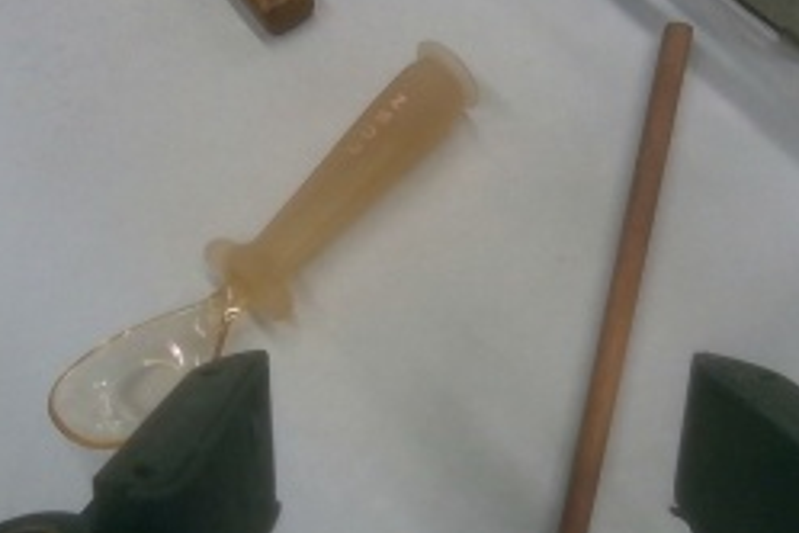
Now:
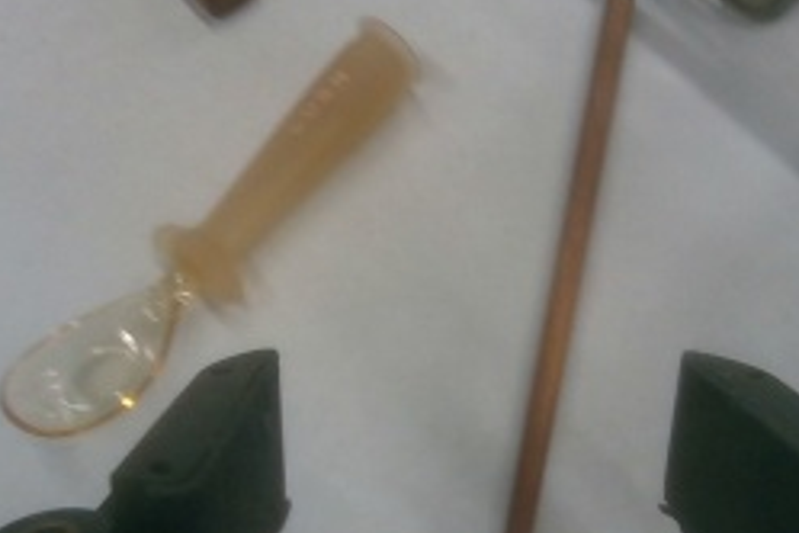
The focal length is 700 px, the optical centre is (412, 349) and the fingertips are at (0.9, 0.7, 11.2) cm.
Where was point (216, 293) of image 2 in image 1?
[266, 310]
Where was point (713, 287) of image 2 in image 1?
[768, 323]
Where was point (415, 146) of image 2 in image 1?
[469, 170]
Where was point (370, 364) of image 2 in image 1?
[417, 387]
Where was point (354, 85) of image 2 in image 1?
[411, 107]
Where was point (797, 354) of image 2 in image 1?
out of view
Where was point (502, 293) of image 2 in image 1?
[552, 322]
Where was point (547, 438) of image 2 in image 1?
[597, 468]
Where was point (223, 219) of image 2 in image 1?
[276, 237]
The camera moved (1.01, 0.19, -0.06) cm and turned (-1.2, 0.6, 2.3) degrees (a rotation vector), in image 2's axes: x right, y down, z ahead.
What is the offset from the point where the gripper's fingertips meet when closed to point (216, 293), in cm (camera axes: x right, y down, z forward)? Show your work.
Same point in image 1: (266, 310)
Lens distortion: small
Corrected for the turn = (266, 310) rotated by (1.2, -0.6, -2.3) degrees = (256, 301)
Disparity in x = 256 - 216 = 40 px
Pixels from centre = 256 - 412 = -156 px
Depth = (focal length * move right - pixels from centre * move ahead) / disparity = (700 * 1.01 - (-156) * (-0.06)) / 40 = (707 - 9.36) / 40 = 697.64 / 40 = 17.4 cm
Right of the camera = (x - centre x) * depth / focal length = (216 - 412) * 17.4 / 700 = -4.9 cm
Down from the camera = (y - centre y) * depth / focal length = (293 - 349) * 17.4 / 700 = -1.4 cm
From the fingertips = (right, down, depth) - fingertips = (-4.9, -1.4, 17.4) - (0.9, 0.7, 11.2) = (-5.8, -2.1, 6.2) cm
Between the fingers? no
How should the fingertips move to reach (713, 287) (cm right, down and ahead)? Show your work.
Same point in image 1: (768, 323)
Lens distortion: small
Corrected for the turn = (768, 323) rotated by (1.2, -0.6, -2.3) degrees = (758, 294)
Disparity in x = 758 - 713 = 45 px
Pixels from centre = 758 - 412 = 346 px
Depth = (focal length * move right - pixels from centre * move ahead) / disparity = (700 * 1.01 - 346 * (-0.06)) / 45 = (707 - (-20.76)) / 45 = 727.76 / 45 = 16.2 cm
Right of the camera = (x - centre x) * depth / focal length = (713 - 412) * 16.2 / 700 = 7.0 cm
Down from the camera = (y - centre y) * depth / focal length = (287 - 349) * 16.2 / 700 = -1.4 cm
From the fingertips = (right, down, depth) - fingertips = (7.0, -1.4, 16.2) - (0.9, 0.7, 11.2) = (6.1, -2.1, 5.0) cm
Between the fingers? no
